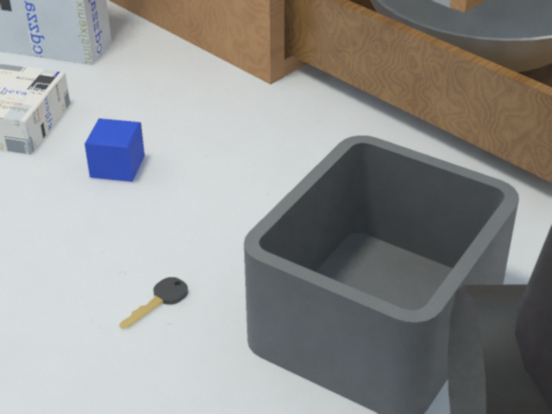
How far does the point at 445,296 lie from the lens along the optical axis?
1.570ft

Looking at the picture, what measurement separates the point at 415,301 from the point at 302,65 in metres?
0.276

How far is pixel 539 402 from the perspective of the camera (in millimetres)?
340

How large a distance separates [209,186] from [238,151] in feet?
0.147

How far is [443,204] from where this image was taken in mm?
573

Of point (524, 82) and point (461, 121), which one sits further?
point (461, 121)

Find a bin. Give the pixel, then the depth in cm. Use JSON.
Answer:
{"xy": [383, 251], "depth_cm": 60.9}

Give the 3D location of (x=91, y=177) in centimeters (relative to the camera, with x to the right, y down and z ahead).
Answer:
(-12.5, -2.0, 67.2)

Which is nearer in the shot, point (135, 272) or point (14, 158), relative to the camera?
point (135, 272)

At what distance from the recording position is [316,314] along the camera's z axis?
0.498 metres

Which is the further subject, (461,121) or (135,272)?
(461,121)

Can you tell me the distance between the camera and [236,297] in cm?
58.2

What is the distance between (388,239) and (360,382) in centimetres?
12.9

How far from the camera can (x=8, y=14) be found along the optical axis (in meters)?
0.783

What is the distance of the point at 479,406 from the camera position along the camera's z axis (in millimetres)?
352

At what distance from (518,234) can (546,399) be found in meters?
0.297

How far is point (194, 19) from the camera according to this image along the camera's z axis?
79.9 centimetres

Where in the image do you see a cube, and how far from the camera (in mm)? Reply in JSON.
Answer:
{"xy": [115, 149], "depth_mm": 654}

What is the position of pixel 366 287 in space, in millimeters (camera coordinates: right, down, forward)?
(54, 48, 584)
